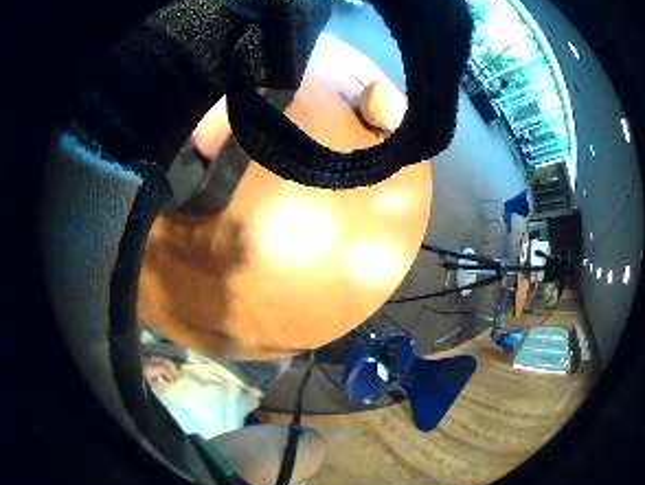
The depth of point (343, 220) is 33.4 cm.
The z-distance from the camera to point (343, 292) is 33.0 cm.
Of the two, point (253, 295) and point (317, 246), the farther is point (317, 246).
Measured from the camera, point (244, 240) is 27.1 cm away.
Looking through the camera, point (268, 275) is about 28.4 cm away.
The real-world distance between point (343, 220) and point (253, 295) is approximately 22.2 cm.
